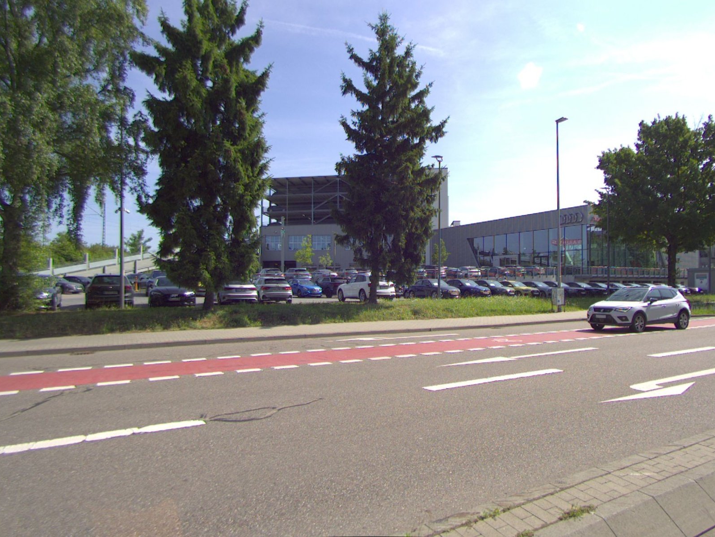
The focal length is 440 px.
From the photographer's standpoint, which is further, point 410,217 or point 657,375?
point 410,217

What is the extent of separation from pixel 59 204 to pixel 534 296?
2341cm

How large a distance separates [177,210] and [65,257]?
59.0 metres

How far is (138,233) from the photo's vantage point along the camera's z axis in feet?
262

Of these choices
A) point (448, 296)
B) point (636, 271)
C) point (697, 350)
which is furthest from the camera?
point (636, 271)

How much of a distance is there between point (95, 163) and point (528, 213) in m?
63.5

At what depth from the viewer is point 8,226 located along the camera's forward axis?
1559cm

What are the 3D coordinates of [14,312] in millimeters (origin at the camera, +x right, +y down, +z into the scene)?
(-11342, 1385, 15067)

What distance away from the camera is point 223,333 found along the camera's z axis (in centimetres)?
1312

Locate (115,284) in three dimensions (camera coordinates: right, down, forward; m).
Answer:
(-10.04, 0.65, 18.76)

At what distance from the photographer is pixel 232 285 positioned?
2020 cm

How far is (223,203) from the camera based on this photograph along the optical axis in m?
15.4

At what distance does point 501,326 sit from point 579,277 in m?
49.6

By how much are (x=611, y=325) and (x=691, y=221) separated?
19.5 metres

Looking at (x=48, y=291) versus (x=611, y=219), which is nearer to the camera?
(x=48, y=291)

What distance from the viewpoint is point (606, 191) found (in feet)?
118

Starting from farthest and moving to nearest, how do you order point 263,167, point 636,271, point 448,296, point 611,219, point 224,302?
point 636,271
point 611,219
point 448,296
point 224,302
point 263,167

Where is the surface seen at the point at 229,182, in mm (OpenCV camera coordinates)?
(-4396, -2827, 15399)

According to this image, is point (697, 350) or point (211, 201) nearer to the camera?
point (697, 350)

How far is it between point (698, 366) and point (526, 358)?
9.38ft

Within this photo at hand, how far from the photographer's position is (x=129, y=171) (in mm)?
14715

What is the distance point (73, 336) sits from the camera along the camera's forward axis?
41.1ft

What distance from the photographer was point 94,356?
9.79 meters
